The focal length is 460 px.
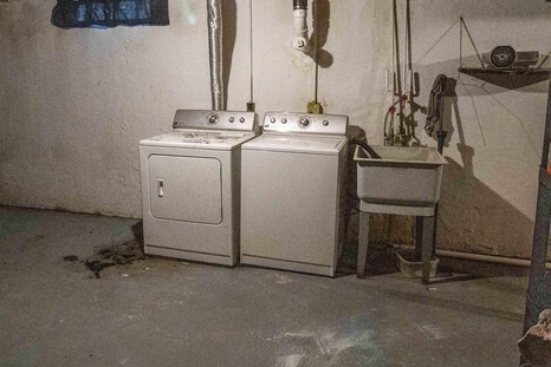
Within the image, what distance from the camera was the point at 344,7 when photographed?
360 cm

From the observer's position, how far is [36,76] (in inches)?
182

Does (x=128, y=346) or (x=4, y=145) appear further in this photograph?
(x=4, y=145)

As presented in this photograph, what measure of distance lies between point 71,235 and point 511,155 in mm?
3737

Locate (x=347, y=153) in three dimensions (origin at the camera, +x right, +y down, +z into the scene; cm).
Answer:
(56, -23, 359)

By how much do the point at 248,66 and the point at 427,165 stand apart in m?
1.80

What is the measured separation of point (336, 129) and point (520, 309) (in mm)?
1759

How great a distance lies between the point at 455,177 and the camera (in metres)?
3.61

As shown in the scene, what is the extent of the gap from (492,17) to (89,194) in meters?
3.97

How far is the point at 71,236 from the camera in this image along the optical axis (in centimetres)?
413

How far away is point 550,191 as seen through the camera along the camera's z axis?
5.36ft

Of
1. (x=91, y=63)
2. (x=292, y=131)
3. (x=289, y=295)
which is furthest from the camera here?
(x=91, y=63)

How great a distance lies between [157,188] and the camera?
11.5 feet

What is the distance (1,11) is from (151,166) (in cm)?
262

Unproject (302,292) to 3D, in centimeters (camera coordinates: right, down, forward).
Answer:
(18, 72, 307)

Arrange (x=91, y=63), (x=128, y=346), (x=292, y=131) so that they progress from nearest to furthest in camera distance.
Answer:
(x=128, y=346) < (x=292, y=131) < (x=91, y=63)

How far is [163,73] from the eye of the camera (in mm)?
4191

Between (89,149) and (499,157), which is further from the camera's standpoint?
(89,149)

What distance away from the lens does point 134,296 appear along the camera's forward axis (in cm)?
302

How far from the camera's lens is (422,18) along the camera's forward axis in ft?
11.3

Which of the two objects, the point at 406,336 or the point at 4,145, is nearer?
the point at 406,336

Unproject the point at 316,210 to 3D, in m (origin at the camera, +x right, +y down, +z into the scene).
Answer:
(0.28, 0.19, 3.18)

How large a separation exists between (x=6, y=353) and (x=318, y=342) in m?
1.62
